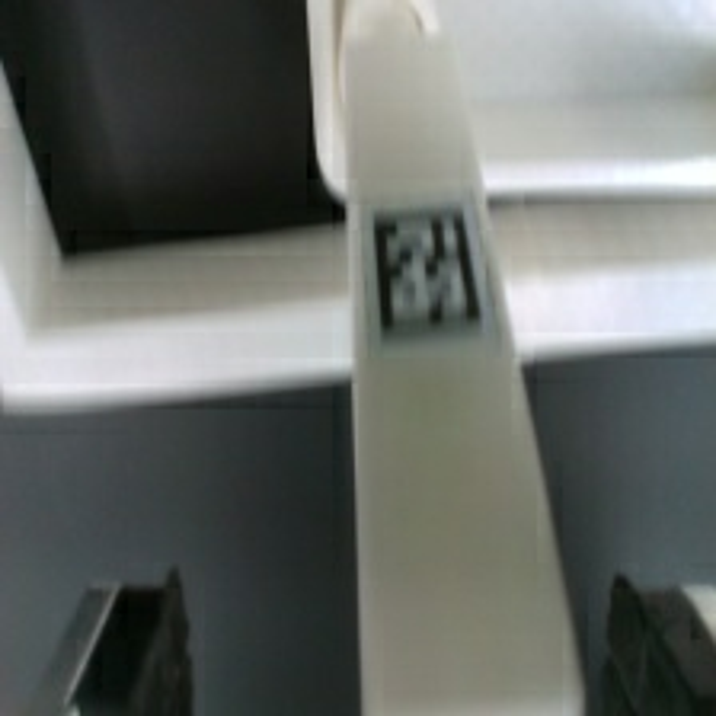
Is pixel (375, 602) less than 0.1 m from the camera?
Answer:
yes
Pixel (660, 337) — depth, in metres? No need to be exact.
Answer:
0.20 m
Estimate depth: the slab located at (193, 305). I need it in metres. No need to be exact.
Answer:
0.20 m
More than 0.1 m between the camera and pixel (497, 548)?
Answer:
no
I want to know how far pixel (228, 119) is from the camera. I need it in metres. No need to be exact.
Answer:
0.20 m
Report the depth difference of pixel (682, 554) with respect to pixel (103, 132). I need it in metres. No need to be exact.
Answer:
0.08 m
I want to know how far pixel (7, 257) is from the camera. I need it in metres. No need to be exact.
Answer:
0.20 m
